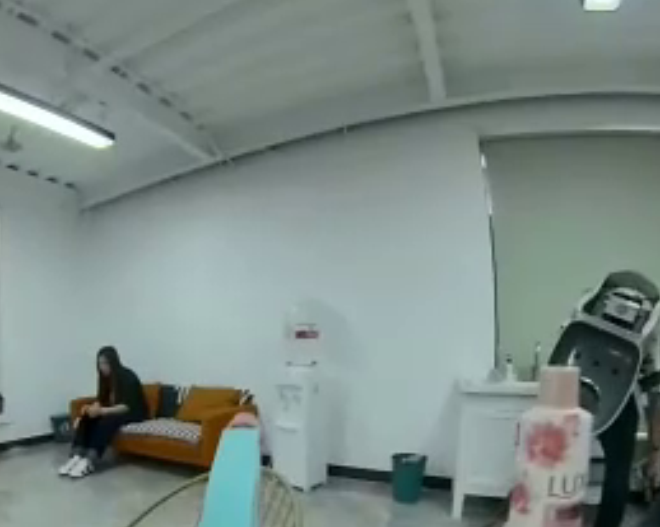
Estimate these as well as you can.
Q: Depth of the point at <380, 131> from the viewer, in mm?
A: About 3096 mm.
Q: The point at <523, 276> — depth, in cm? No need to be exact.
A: I'd estimate 263 cm.
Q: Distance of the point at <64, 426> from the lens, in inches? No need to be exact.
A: Roughly 121 in.
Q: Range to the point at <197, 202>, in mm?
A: About 3503 mm.
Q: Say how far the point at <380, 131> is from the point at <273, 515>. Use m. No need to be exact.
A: It comes to 2.80 m.
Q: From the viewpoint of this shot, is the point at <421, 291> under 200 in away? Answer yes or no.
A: Yes.
